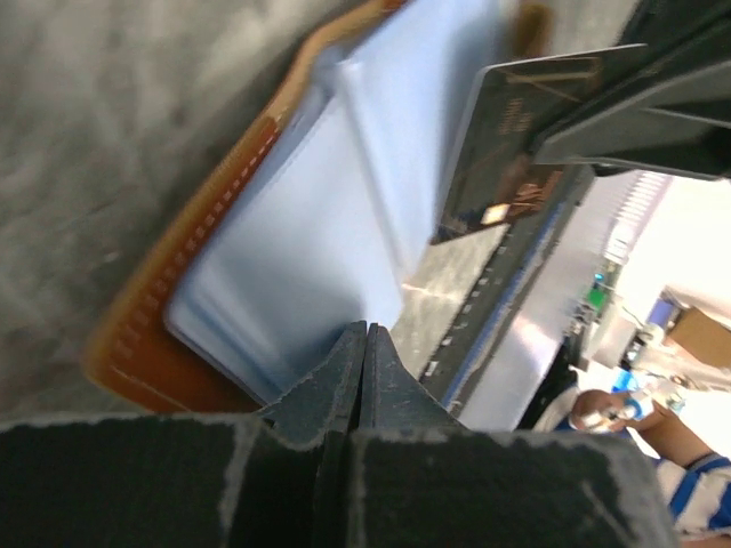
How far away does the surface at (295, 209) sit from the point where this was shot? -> 11.4 centimeters
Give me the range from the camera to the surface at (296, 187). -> 11.3 centimeters
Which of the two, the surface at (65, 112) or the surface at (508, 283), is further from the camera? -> The surface at (508, 283)
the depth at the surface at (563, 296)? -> 56.6 centimeters
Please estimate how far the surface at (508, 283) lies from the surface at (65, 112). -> 30.3 centimeters
